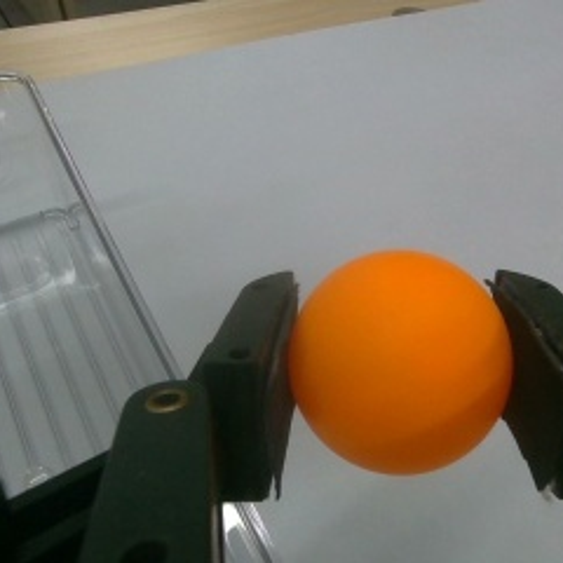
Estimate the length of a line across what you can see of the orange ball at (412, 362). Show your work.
Actual size ≈ 3.5 cm
Opposite edges: (289, 362), (510, 362)
Size in pixels = 510 - 289 = 221 px
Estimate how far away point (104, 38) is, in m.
0.37
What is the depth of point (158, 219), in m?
0.26
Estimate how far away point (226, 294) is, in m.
0.24
